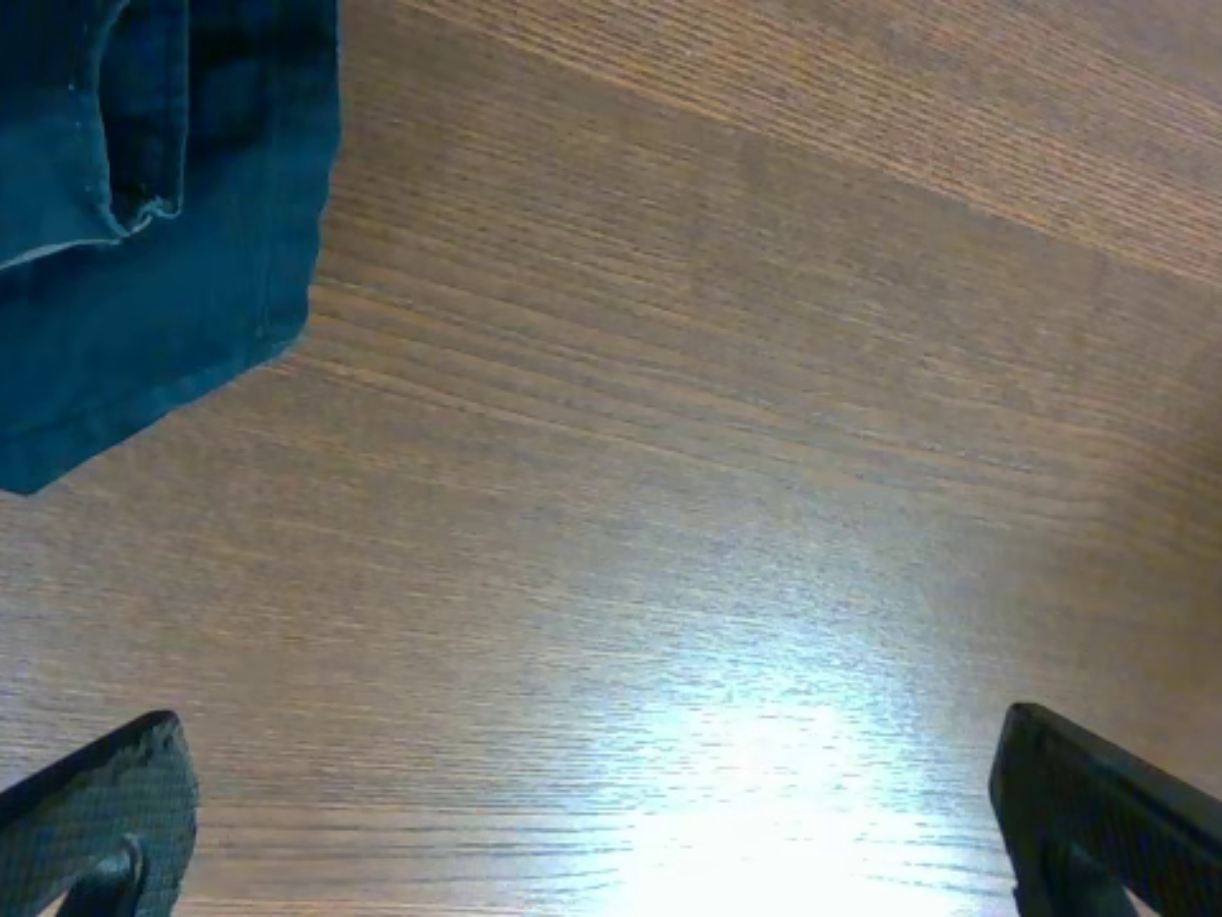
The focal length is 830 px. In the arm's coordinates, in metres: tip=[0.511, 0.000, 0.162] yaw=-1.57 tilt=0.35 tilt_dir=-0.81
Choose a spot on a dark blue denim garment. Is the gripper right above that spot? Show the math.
Dark blue denim garment: pixel (57, 154)
Going straight down, the gripper lands at: (460, 452)
Gap right in the image ≈ -0.065 m
Gap up in the image ≈ 0.070 m
Image right, in the arm's axes = (cos(yaw), sin(yaw)) = (cos(-1.57), sin(-1.57)) = (0.001, -1.000)
Image up, in the arm's axes = (-sin(yaw), cos(yaw)) = (1.000, 0.001)
Move = gap right · image right + gap up · image up = -0.065 · (0.001, -1.000) + 0.070 · (1.000, 0.001) = (0.070, 0.065) m
Goal = tip + move = (0.511, 0.000) + (0.070, 0.065) = (0.581, 0.065) m
Distance to move = √(0.070² + 0.065²) = 0.096 m
Lined up (within 0.02 m)? 0.096 ≥ 0.02, so no
